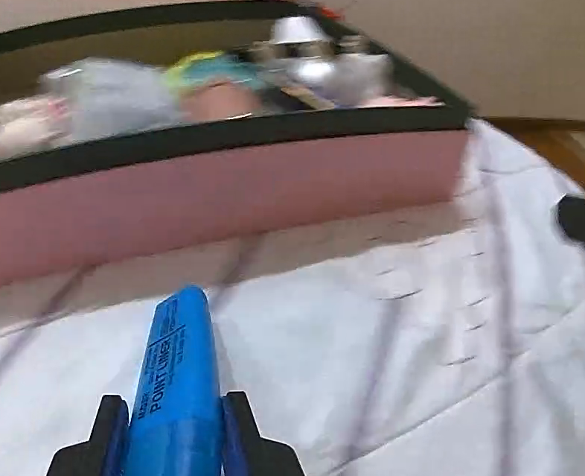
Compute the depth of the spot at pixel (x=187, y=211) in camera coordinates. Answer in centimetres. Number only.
19.5
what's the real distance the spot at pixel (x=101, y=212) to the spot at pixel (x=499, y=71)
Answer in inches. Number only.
87.9
